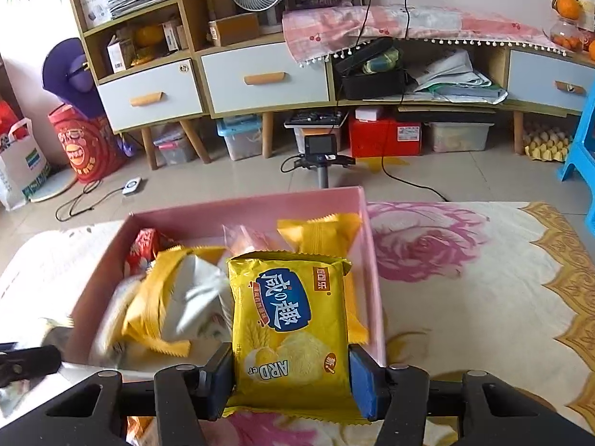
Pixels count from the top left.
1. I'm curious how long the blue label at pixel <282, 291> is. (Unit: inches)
I'd say 1.0 inches.
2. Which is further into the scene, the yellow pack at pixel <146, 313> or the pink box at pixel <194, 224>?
The pink box.
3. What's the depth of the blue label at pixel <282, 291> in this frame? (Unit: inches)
5.4 inches from the camera.
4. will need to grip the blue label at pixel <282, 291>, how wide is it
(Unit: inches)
0.7 inches wide.
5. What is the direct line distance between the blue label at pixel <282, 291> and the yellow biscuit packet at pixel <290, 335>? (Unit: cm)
About 1.7 centimeters.
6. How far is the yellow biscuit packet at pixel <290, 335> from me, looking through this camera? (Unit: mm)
Its depth is about 131 millimeters.
